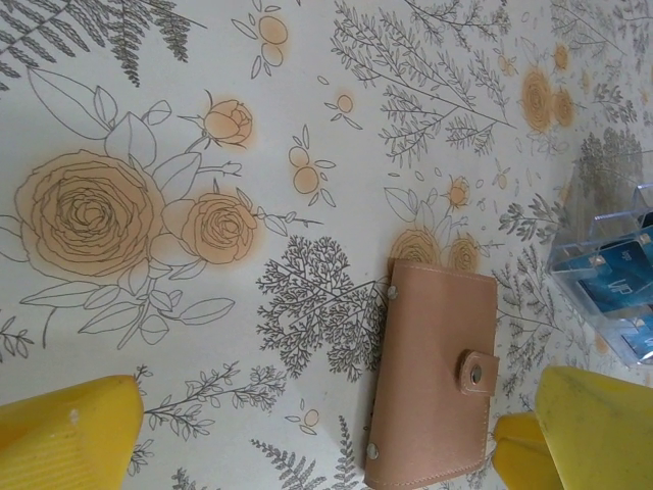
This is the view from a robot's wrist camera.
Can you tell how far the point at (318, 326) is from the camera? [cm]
17.4
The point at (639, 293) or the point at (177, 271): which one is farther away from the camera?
point at (639, 293)
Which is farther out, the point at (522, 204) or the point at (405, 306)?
point at (522, 204)
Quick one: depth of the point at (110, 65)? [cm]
12.6
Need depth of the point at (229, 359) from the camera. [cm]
15.0
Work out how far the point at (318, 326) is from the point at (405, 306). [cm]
4.2
